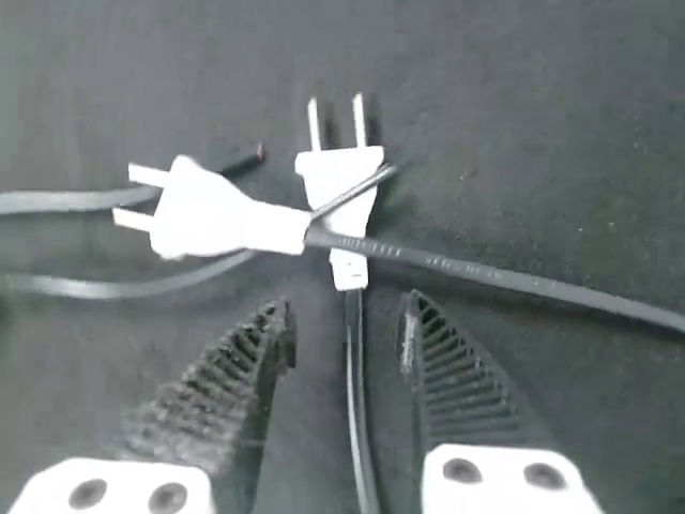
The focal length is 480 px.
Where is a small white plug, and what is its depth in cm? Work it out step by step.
Location: (206, 218)
Edges: (194, 255), (229, 181)
Apparent size = sqrt((229 - 194)^2 + (255 - 181)^2) = 82 px
Physical size ≈ 2.3 cm
Distance from the camera = focal length * physical size / apparent size = 480 * 2.3 / 82 = 13.5 cm
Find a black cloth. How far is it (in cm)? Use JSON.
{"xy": [531, 115], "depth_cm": 14.0}
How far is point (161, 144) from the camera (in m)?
0.147
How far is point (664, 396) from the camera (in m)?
0.135
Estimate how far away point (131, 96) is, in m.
0.148
